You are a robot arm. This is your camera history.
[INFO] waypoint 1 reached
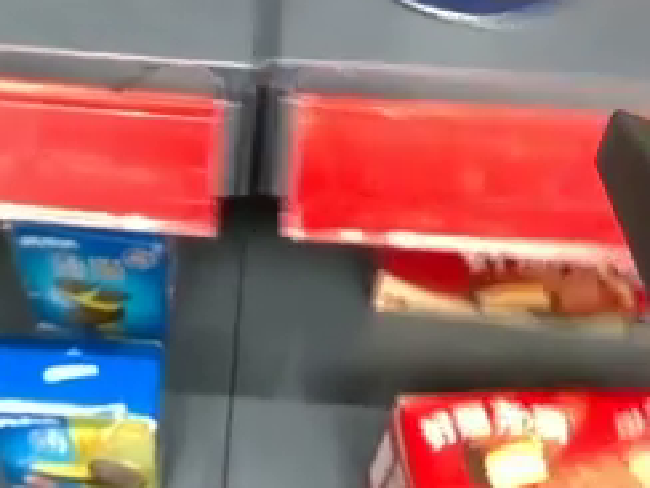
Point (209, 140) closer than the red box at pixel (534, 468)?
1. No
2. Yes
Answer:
2.
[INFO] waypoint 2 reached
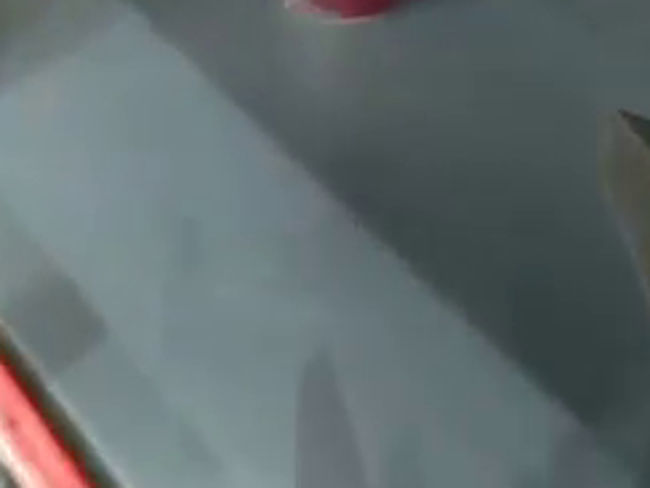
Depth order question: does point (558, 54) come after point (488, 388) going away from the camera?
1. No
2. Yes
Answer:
2.
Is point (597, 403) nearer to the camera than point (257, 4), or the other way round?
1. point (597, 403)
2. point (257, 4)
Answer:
1.
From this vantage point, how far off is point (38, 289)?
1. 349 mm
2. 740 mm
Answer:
1.
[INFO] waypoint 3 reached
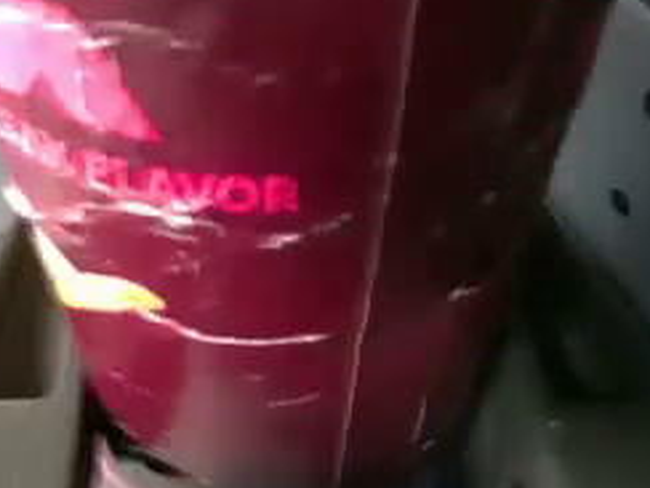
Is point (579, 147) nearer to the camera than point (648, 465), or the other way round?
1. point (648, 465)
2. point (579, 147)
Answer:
1.
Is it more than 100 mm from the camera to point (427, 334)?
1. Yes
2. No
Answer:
2.
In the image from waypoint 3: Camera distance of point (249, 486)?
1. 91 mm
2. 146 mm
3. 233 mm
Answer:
1.
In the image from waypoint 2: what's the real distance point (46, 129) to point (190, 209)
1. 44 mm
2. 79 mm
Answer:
2.
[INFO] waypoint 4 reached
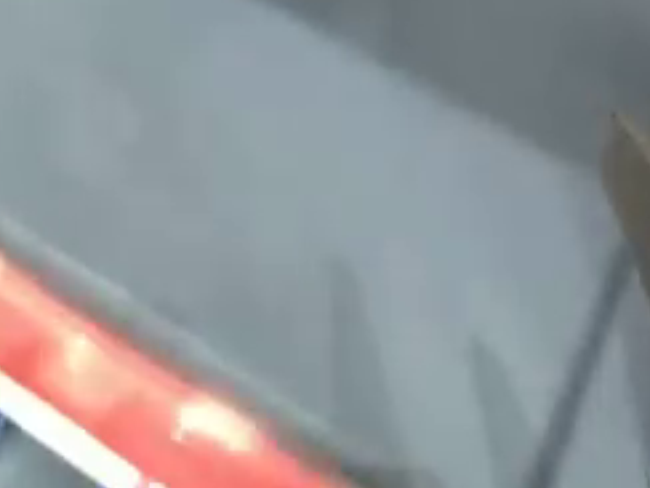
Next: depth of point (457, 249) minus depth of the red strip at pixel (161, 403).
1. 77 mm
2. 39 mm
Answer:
2.
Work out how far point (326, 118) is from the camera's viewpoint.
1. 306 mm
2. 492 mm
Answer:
1.
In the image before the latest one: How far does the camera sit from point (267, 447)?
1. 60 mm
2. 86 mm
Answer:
2.
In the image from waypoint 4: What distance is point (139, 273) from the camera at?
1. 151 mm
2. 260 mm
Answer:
2.
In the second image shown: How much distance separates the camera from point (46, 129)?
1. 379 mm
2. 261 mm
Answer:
1.
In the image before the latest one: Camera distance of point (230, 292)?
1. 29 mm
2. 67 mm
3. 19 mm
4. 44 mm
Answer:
2.
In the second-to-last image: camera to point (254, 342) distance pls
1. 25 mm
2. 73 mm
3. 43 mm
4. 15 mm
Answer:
2.
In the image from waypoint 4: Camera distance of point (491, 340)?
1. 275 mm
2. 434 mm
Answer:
1.
